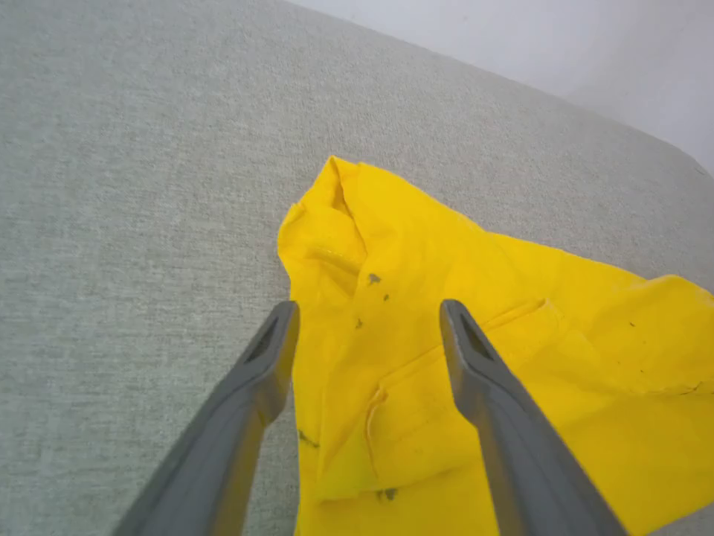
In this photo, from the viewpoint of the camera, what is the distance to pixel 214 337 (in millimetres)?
144

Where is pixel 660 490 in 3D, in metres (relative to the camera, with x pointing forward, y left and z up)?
(0.177, -0.157, -0.116)

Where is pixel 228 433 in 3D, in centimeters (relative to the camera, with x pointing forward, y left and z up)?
(6.7, 2.3, -2.9)

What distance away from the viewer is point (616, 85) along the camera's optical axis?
22.17 inches

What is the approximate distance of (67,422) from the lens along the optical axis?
0.121 m

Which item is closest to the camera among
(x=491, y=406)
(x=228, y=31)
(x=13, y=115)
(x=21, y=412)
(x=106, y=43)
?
(x=491, y=406)

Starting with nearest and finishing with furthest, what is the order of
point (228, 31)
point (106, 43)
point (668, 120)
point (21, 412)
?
point (21, 412), point (106, 43), point (228, 31), point (668, 120)

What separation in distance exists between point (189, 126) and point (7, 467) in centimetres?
15.3

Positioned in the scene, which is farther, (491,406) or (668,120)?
(668,120)

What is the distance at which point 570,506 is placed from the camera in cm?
5.2

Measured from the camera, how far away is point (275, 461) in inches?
5.28

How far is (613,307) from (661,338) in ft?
0.129

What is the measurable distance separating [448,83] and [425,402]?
278mm

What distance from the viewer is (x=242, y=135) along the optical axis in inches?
7.73

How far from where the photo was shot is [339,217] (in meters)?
0.158

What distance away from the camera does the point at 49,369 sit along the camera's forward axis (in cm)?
12.5

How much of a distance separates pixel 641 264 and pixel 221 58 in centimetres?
32.4

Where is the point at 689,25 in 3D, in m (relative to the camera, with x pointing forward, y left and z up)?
(0.477, -0.489, 0.358)

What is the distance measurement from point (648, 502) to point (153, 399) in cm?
23.1

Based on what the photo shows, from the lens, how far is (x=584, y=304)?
0.204 metres

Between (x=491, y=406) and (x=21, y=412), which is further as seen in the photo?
(x=21, y=412)

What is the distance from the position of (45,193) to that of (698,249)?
0.462 meters
